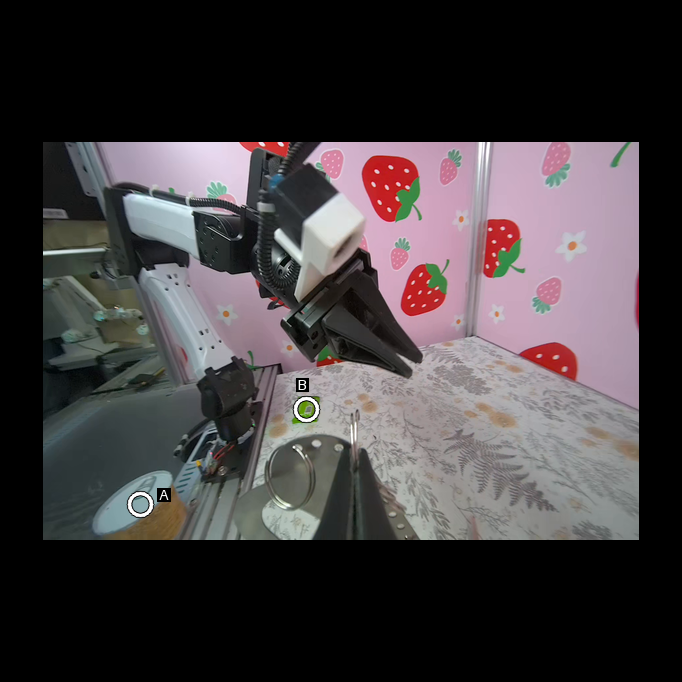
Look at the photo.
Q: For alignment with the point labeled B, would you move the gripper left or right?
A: left
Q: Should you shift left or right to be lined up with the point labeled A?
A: left
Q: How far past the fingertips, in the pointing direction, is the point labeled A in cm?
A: 10.2
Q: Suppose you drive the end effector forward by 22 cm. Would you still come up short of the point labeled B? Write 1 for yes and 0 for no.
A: 1
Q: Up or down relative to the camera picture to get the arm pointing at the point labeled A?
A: down
